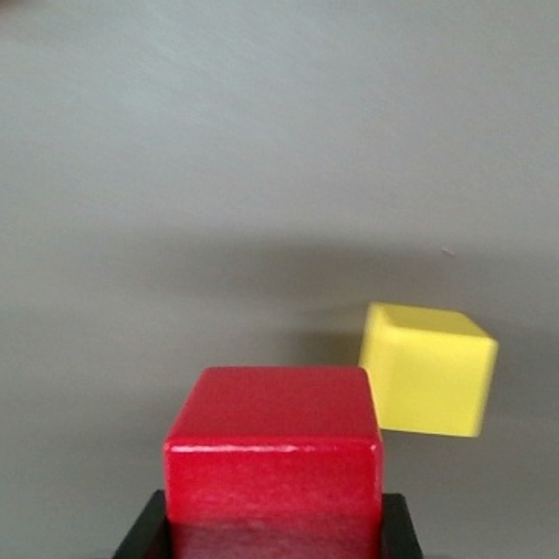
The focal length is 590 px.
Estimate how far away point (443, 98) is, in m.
0.286
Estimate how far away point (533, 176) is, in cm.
29.8
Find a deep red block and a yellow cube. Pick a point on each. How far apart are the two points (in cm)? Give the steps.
Deep red block: pixel (272, 492), depth ≈ 13.5 cm
Yellow cube: pixel (428, 371), depth ≈ 26.8 cm
Difference across the image ≈ 6.2 cm
Depth difference = 26.8 - 13.5 = 13.3 cm
Straight-line distance = √(difference across the image² + depth difference²) = √(6.2² + 13.3²) = 14.7 cm
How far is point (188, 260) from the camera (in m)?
0.298
